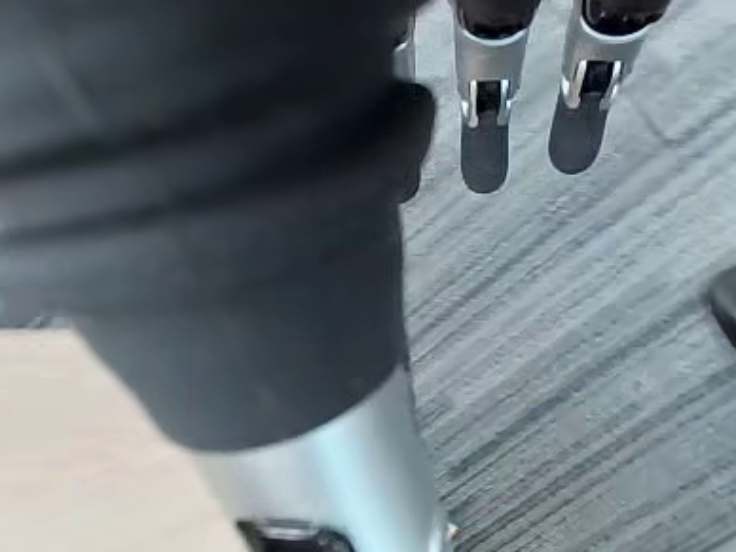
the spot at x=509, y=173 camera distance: 60 centimetres
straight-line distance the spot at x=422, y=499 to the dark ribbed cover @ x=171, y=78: 7 centimetres
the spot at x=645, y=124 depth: 55 centimetres
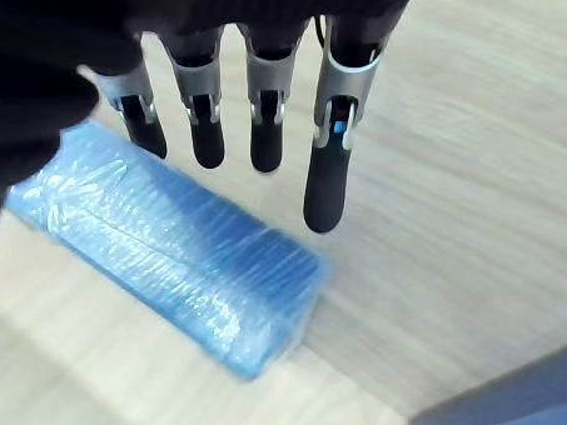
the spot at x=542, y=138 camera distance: 15 centimetres
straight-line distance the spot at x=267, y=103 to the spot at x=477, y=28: 7 centimetres
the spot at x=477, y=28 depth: 14 centimetres
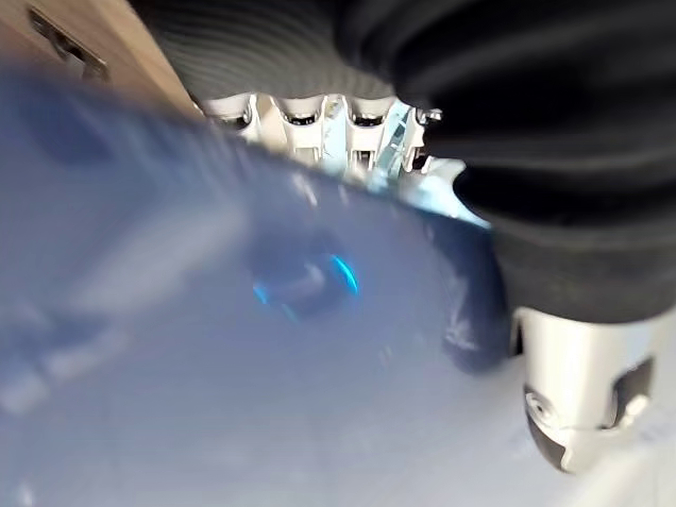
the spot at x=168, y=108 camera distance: 9 centimetres
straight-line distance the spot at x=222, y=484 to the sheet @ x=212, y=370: 3 centimetres
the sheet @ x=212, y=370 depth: 9 centimetres
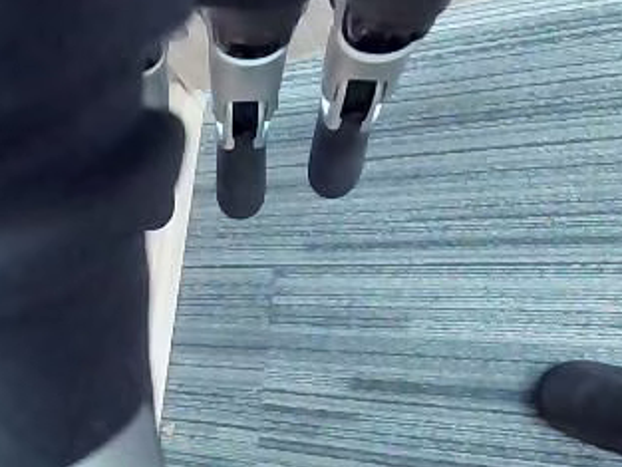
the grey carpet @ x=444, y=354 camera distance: 60 centimetres
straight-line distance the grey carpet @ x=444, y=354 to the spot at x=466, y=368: 2 centimetres
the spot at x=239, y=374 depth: 63 centimetres
